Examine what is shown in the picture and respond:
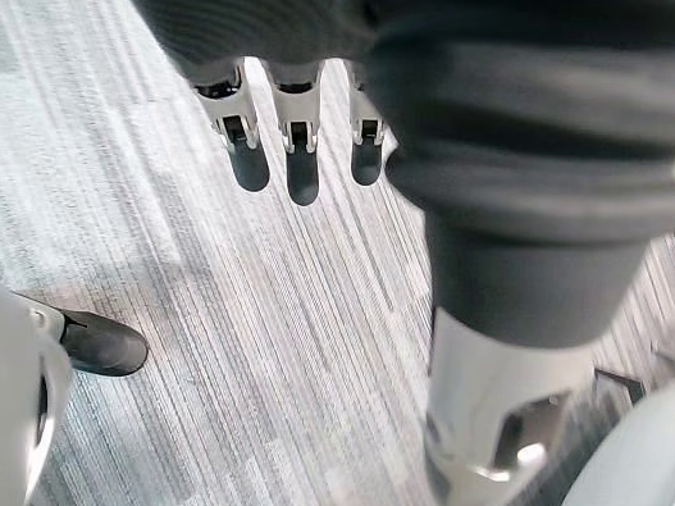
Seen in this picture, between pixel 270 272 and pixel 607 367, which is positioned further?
pixel 607 367

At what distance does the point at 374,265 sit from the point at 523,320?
67.0cm

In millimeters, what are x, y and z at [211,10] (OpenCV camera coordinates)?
(-23, -45, 70)

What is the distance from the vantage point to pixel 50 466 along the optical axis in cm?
45.6

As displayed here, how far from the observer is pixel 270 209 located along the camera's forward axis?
63.0cm

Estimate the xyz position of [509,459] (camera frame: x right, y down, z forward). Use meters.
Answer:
(0.029, 0.034, 0.066)

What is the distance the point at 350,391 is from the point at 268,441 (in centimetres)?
15.7

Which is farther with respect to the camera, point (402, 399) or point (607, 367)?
point (607, 367)

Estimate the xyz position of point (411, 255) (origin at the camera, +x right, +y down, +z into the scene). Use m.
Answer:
(0.148, 0.004, 0.777)

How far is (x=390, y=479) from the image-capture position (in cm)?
68.7

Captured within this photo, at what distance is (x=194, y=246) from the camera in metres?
0.565

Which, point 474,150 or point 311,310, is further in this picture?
point 311,310

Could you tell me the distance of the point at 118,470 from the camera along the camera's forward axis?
19.38 inches

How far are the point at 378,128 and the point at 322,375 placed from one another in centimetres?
55.8

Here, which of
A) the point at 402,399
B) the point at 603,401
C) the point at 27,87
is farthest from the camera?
the point at 603,401

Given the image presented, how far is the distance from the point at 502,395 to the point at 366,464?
2.278 feet

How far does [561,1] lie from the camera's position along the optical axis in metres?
0.040

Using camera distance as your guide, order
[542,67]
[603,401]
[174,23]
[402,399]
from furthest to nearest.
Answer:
[603,401]
[402,399]
[174,23]
[542,67]

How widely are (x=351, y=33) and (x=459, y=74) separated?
0.077 feet

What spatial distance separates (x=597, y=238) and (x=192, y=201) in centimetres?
58.2

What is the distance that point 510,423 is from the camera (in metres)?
0.063

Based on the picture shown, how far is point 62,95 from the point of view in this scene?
1.644 feet

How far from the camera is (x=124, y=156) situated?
1.739 feet
